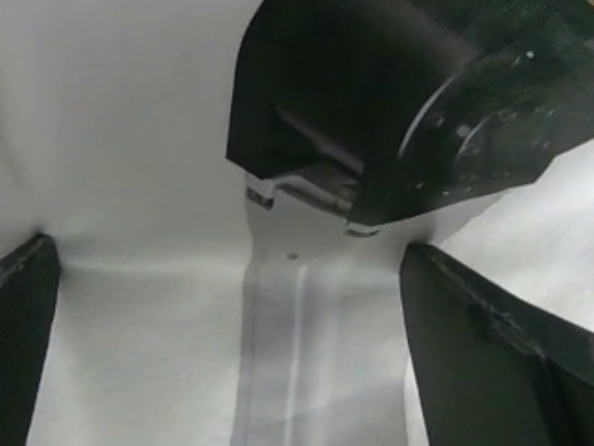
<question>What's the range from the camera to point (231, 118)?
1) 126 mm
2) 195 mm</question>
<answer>1</answer>
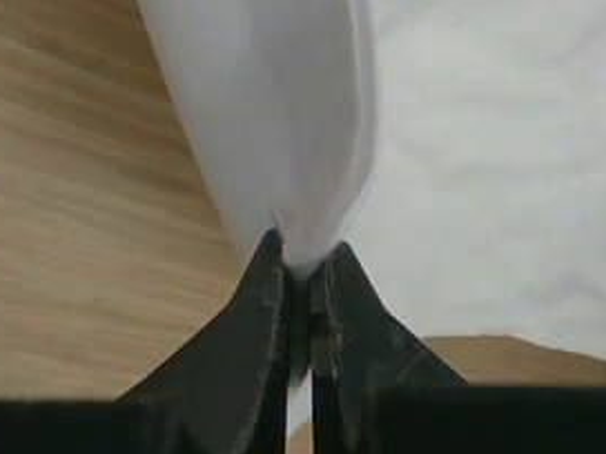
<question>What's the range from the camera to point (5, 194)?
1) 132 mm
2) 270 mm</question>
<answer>2</answer>
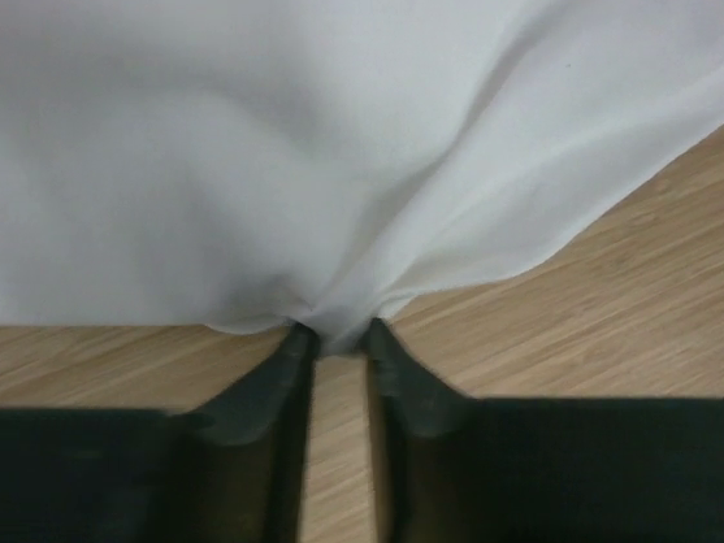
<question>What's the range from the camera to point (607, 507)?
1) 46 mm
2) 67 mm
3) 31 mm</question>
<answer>3</answer>
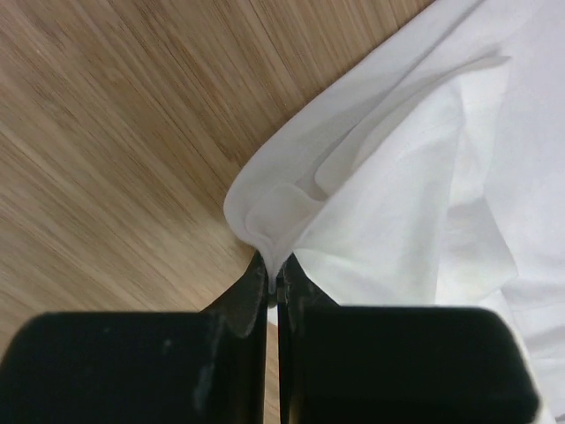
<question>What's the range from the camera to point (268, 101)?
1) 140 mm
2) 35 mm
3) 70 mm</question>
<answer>1</answer>
